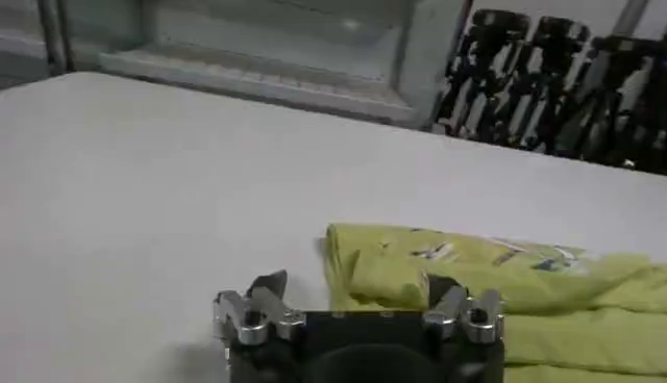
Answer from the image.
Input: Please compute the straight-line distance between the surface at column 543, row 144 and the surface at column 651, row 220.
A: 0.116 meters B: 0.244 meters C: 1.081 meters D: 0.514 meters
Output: C: 1.081 meters
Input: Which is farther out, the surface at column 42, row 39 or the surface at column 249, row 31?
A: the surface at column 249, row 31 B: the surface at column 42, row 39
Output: A: the surface at column 249, row 31
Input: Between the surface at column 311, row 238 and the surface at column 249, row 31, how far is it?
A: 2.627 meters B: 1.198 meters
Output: B: 1.198 meters
